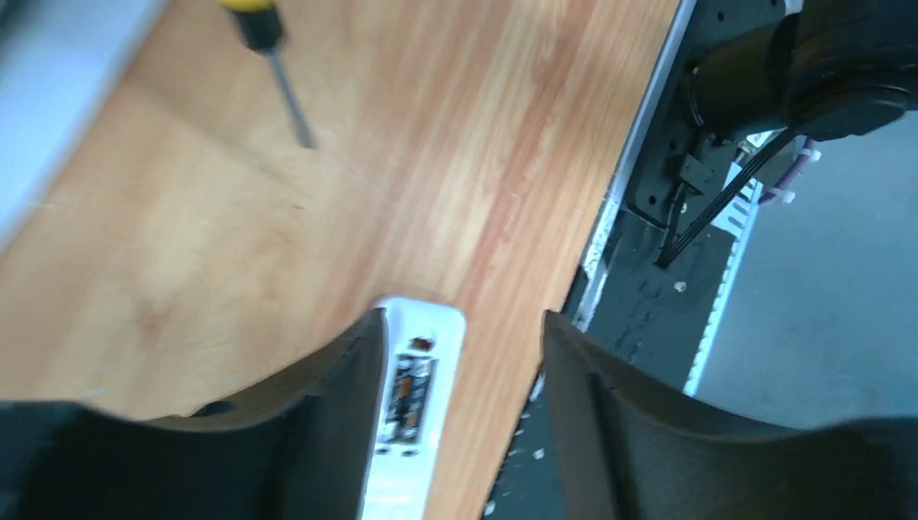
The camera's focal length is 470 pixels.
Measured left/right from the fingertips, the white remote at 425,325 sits 0.8 inches left.
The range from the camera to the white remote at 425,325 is 9.4 inches.
